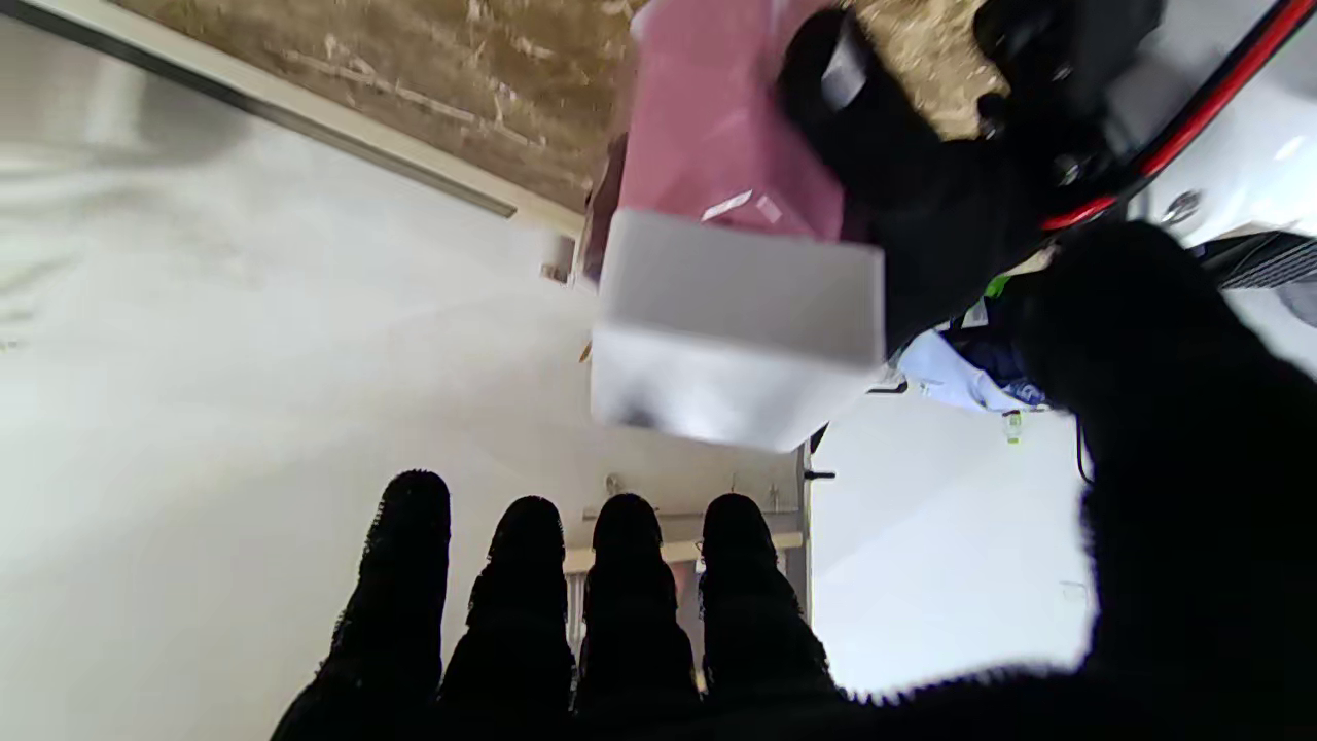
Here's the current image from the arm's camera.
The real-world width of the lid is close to 55 millimeters.
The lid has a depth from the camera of 107 millimeters.
